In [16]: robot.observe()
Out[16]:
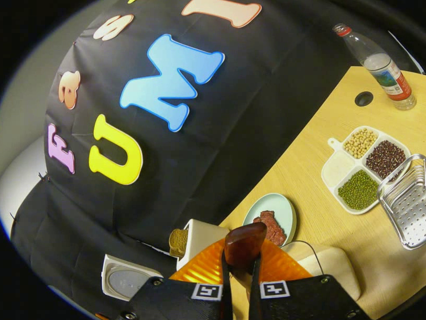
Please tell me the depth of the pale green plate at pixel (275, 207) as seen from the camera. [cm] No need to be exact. 40cm
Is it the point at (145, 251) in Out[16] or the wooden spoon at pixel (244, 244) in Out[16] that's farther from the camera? the point at (145, 251) in Out[16]
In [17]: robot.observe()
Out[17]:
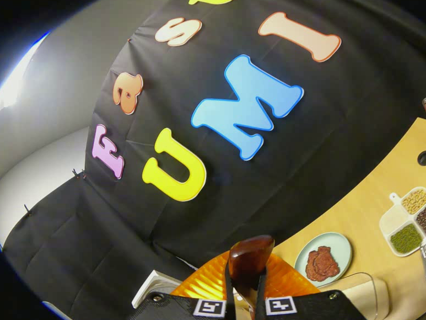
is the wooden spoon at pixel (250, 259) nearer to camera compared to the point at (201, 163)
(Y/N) Y
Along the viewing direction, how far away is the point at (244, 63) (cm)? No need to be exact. 55cm
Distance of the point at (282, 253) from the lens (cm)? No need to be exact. 57cm
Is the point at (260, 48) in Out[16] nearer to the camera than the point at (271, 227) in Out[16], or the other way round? the point at (271, 227) in Out[16]
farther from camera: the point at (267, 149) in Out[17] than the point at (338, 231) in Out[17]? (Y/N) Y
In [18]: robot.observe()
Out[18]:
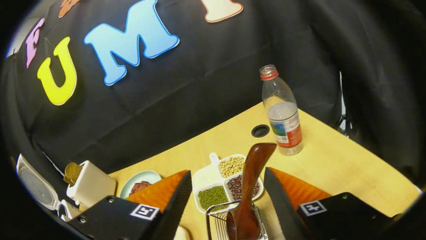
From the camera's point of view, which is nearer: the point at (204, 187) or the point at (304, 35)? the point at (204, 187)
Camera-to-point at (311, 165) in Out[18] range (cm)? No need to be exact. 25cm
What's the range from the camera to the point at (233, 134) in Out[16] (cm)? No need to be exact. 60cm
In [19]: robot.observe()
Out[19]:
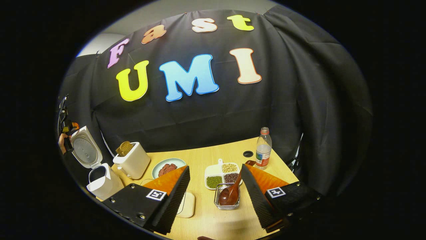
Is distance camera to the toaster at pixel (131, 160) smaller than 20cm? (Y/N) N
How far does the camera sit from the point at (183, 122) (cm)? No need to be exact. 70cm
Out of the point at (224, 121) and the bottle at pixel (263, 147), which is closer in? the bottle at pixel (263, 147)
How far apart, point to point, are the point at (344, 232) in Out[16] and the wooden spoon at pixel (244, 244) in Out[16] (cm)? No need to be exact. 24cm
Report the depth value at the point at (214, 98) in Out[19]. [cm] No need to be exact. 67cm
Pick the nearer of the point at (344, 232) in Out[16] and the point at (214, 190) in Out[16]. the point at (344, 232) in Out[16]
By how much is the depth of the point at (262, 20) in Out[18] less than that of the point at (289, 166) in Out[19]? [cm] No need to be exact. 21cm
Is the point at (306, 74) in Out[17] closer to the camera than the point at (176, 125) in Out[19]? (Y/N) Y
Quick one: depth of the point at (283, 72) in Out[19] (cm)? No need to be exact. 55cm
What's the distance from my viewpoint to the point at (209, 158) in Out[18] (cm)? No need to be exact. 42cm
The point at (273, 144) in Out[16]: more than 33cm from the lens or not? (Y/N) Y
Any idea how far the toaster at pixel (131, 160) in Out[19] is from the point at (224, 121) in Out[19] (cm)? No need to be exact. 63cm
